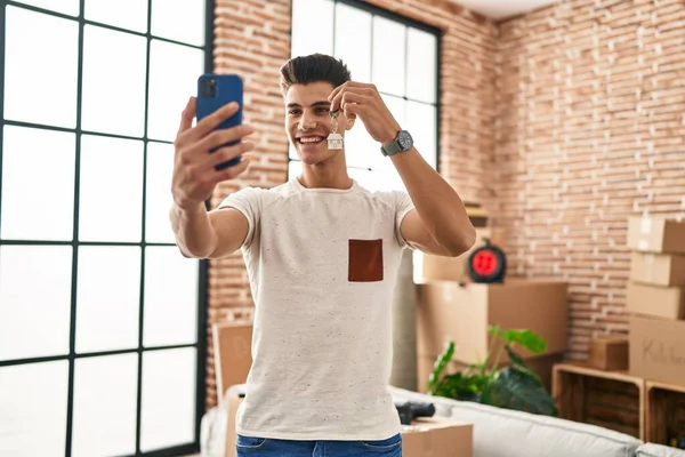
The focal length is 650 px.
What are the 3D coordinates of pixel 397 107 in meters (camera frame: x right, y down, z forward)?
(0.39, -0.85, 4.57)

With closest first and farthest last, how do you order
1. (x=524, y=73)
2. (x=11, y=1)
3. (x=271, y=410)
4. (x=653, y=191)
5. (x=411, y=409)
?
(x=271, y=410)
(x=411, y=409)
(x=11, y=1)
(x=653, y=191)
(x=524, y=73)

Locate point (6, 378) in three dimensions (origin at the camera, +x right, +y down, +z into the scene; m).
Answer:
(-1.47, 0.66, 2.85)

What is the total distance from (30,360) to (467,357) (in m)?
2.37

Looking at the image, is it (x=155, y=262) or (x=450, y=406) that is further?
(x=155, y=262)

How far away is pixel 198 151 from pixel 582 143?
163 inches

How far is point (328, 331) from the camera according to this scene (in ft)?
4.02

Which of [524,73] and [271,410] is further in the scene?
[524,73]

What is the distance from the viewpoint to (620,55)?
4.36 m

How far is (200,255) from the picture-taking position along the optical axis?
1.12 metres

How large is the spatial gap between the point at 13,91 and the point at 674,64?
12.4 feet

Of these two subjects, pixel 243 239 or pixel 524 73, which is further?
pixel 524 73

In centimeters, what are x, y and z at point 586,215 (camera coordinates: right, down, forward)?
(169, -9, 451)

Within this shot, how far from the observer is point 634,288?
3656mm

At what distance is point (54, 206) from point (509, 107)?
344cm

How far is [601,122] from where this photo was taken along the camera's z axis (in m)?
4.43

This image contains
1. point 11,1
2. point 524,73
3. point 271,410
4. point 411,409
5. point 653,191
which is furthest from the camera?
point 524,73

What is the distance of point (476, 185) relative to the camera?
4.97 m

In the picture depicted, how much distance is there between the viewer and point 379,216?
1330 mm

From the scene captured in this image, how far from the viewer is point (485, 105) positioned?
5.08 metres

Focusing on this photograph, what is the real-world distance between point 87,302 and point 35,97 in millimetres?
972

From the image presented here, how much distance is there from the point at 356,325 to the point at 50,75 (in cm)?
238

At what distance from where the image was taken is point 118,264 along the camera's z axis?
10.5ft
